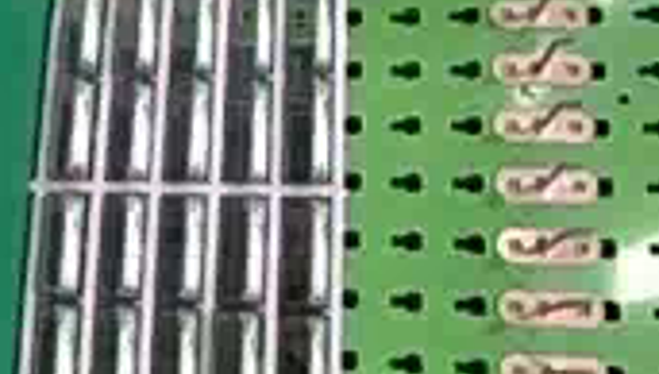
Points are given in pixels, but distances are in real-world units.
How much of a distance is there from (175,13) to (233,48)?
5.3 cm

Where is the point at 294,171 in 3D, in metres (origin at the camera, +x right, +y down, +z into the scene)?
(-0.026, -0.011, 0.578)

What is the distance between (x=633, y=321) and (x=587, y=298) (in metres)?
0.037

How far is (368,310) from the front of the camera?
27.86 inches

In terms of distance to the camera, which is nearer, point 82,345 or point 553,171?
point 82,345

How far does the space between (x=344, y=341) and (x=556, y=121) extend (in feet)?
0.832

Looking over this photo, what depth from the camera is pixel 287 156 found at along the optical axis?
58.0cm

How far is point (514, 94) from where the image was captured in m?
0.747

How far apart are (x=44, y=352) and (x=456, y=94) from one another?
0.407m

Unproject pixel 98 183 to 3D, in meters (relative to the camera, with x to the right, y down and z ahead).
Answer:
(-0.163, -0.003, 0.571)

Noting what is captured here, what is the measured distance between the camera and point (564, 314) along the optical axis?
0.709 meters

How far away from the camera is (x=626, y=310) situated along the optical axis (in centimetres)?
71.0

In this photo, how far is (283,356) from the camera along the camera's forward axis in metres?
0.556

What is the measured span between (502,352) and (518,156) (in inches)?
6.36

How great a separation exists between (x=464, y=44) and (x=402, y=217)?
6.38 inches

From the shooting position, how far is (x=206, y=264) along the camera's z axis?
56.1cm

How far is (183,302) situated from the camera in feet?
1.824

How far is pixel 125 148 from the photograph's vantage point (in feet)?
1.904

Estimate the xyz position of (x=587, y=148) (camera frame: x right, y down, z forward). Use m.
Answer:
(0.204, -0.032, 0.737)
